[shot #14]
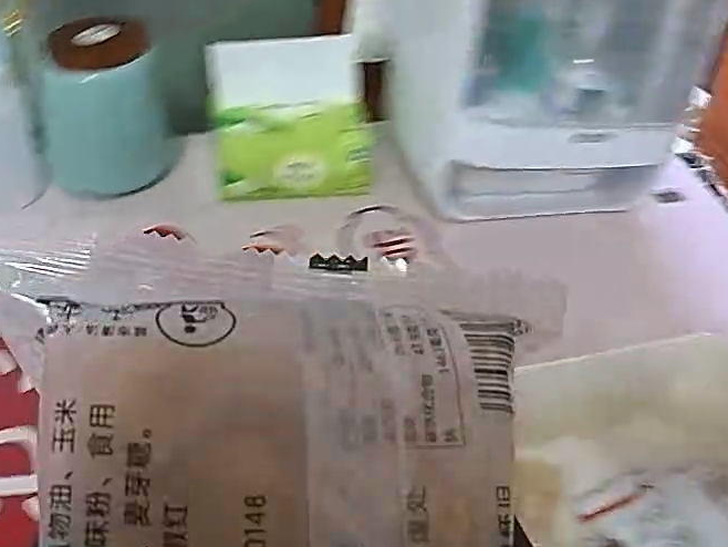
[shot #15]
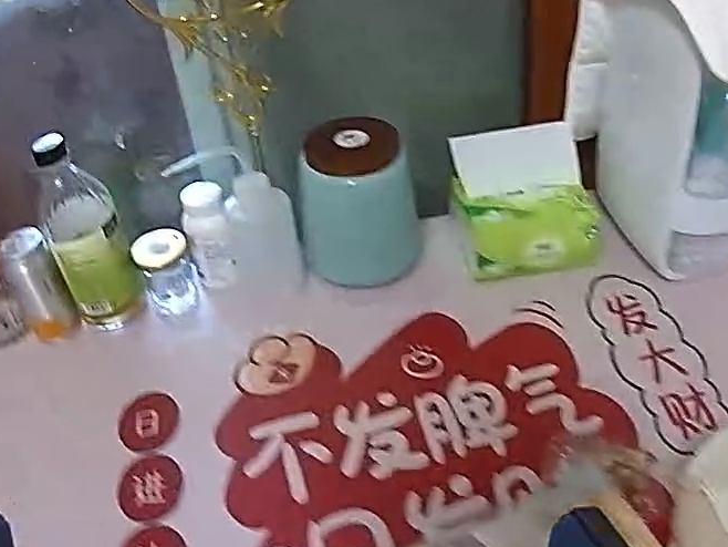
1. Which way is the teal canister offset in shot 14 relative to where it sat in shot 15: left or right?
left
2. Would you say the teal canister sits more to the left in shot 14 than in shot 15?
yes
